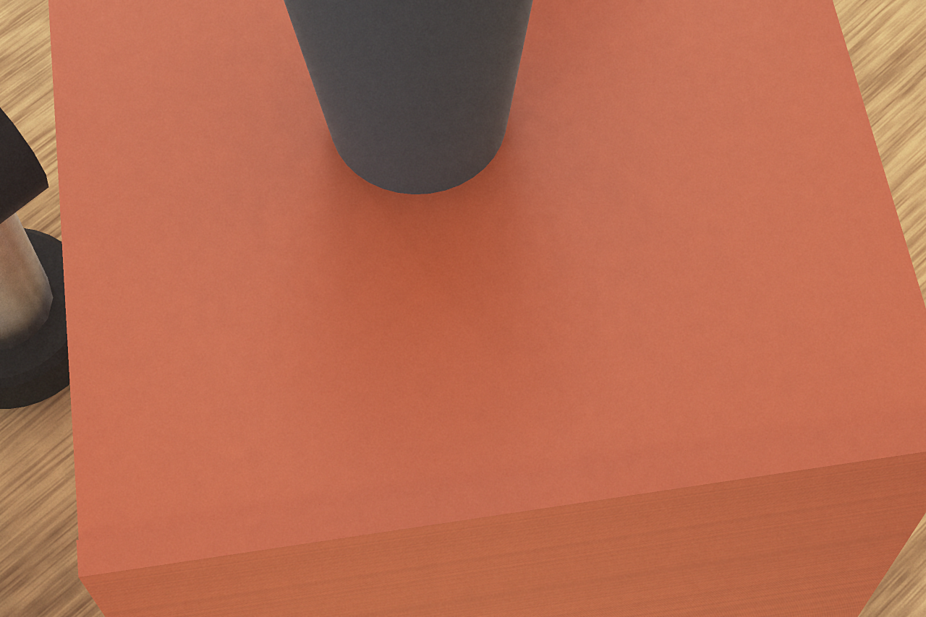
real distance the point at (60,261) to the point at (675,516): 56.8 centimeters
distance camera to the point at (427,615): 51.6 centimeters
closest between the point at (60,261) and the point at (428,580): The point at (428,580)
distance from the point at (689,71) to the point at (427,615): 17.7 centimeters
